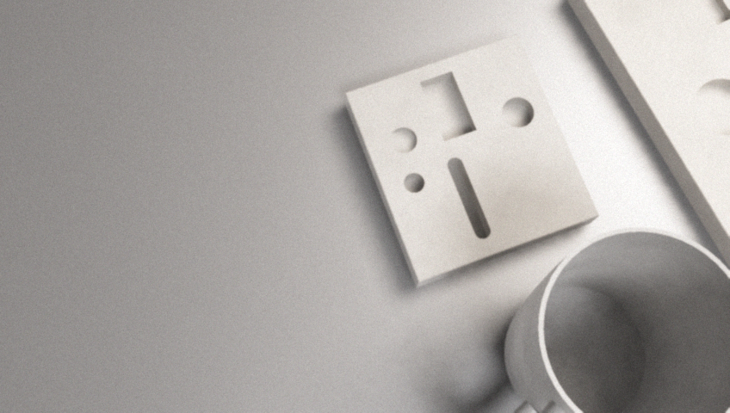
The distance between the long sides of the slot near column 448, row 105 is 2 centimeters.
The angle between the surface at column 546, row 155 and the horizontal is 0 deg.
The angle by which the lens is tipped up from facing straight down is 14 deg.
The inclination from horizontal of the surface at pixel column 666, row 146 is 90 deg.
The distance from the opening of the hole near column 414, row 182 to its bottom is 1 centimeter.
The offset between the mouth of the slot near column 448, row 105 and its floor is 1 centimeter.
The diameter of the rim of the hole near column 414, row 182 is 1 centimeter.
